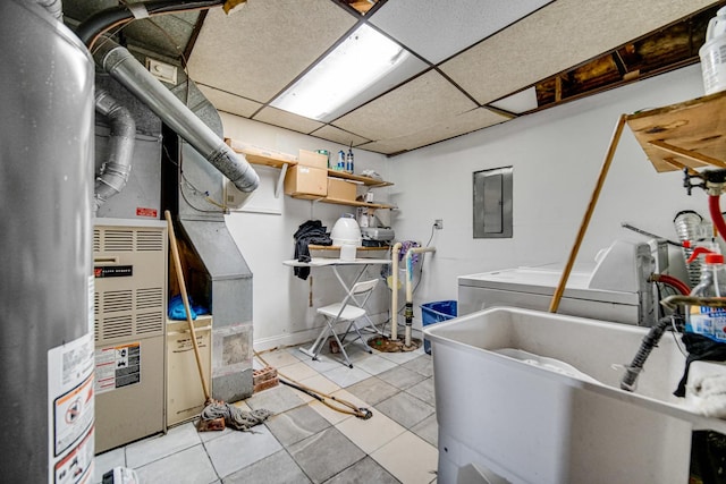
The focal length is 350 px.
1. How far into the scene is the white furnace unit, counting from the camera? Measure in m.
roughly 1.65m
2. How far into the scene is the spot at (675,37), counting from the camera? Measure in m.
roughly 1.78m
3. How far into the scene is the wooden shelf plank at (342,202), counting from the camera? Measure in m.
roughly 2.99m
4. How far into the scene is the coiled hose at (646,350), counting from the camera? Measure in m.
roughly 0.89m
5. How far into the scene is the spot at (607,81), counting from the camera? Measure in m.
roughly 2.06m
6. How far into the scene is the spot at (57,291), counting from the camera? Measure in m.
roughly 0.71m
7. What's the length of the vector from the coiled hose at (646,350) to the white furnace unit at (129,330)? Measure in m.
roughly 1.97m
